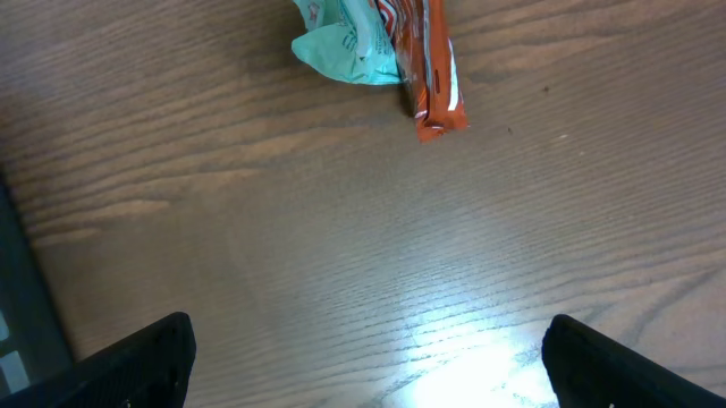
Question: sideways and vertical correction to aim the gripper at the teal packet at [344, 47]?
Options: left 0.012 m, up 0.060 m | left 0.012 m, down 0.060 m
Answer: left 0.012 m, up 0.060 m

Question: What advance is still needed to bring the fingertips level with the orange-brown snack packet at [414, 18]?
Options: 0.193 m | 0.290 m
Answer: 0.193 m

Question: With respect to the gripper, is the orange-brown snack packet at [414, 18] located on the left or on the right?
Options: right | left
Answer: right

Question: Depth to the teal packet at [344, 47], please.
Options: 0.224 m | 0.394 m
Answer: 0.224 m

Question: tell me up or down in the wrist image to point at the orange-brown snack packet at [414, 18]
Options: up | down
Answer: up

